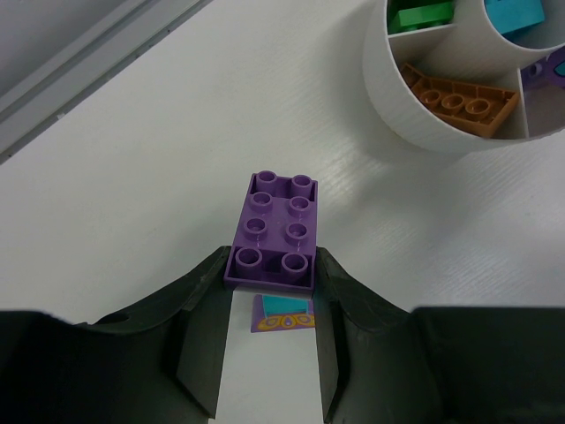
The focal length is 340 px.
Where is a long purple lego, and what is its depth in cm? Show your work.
Pixel: (274, 247)
Edge pixels: (237, 228), (315, 238)
Apparent size = √((315 - 237)² + (238 - 228)²) = 79 px
True size ≈ 3.0 cm
Depth = focal length × true size / apparent size = 340 × 3.0 / 79 = 12.9 cm
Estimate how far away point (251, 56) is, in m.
0.297
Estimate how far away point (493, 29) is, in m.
0.183
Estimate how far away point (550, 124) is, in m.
0.200
